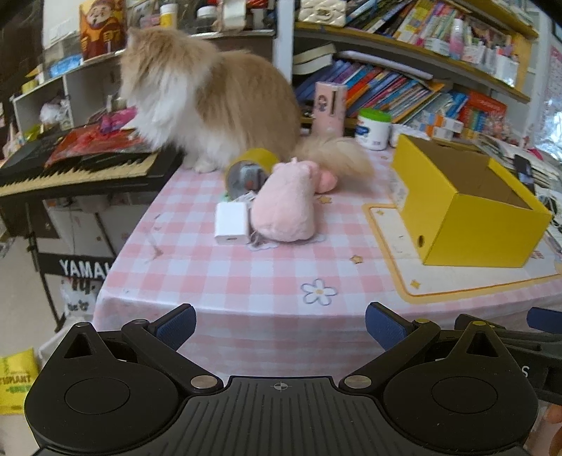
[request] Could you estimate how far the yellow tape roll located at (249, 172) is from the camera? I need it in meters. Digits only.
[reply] 0.372
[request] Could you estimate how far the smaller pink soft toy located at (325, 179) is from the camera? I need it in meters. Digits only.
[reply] 0.429
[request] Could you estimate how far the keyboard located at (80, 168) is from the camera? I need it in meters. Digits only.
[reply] 0.498
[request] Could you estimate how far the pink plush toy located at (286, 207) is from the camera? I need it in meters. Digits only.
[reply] 0.310
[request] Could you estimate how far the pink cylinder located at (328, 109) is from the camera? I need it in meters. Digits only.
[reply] 0.598
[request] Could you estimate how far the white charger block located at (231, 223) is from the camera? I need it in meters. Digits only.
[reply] 0.334
